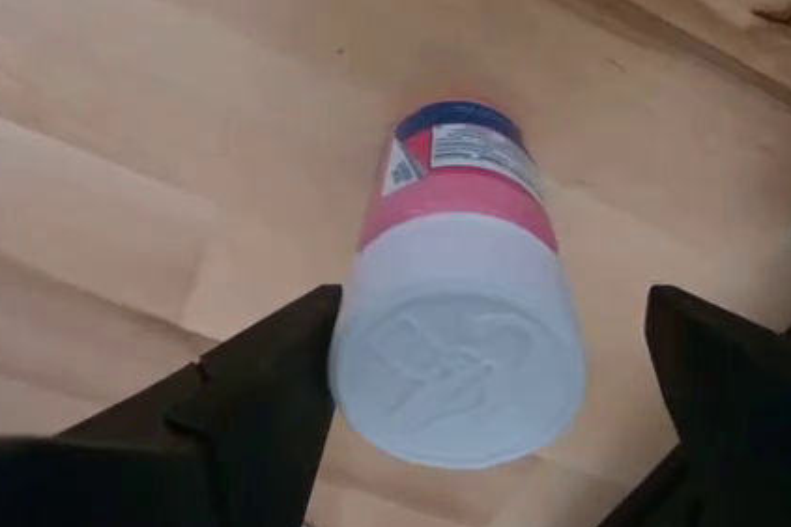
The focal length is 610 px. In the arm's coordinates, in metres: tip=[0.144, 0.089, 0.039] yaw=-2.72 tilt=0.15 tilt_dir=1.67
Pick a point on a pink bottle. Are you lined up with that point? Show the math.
Pink bottle: at (460, 284)
Going straight down, the gripper lands at: (503, 307)
Gap right in the image ≈ -0.008 m
Gap up in the image ≈ 0.022 m
Image right, in the arm's axes = (cos(yaw), sin(yaw)) = (cos(-2.72), sin(-2.72)) = (-0.912, -0.409)
Image up, in the arm's axes = (-sin(yaw), cos(yaw)) = (0.409, -0.912)
Move = gap right · image right + gap up · image up = -0.008 · (-0.912, -0.409) + 0.022 · (0.409, -0.912) = (0.016, -0.017) m
Goal = tip + move = (0.144, 0.089) + (0.016, -0.017) = (0.160, 0.072) m
Length of the move = √(0.016² + (-0.017)²) = 0.023 m
Lined up (within 0.02 m)? 0.023 ≥ 0.02, so no
